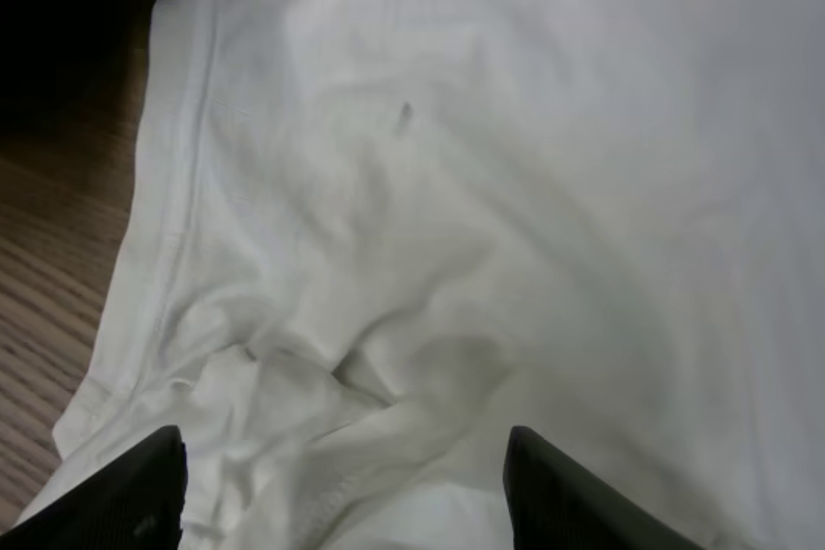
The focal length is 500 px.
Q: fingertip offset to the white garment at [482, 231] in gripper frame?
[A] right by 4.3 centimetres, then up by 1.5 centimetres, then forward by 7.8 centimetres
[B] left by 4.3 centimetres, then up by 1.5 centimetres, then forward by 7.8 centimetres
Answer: A
